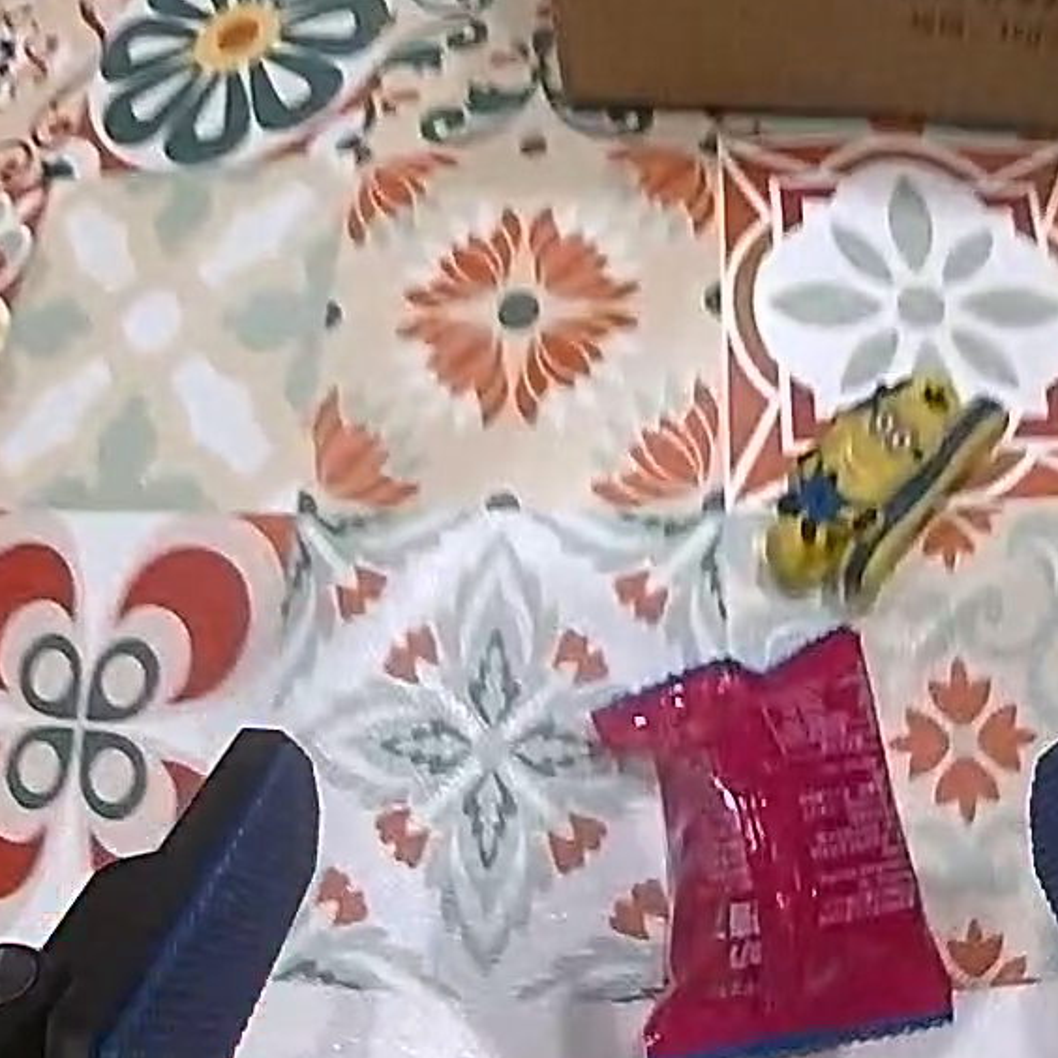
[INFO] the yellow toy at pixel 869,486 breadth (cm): 2.7
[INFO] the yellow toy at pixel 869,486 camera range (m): 0.215
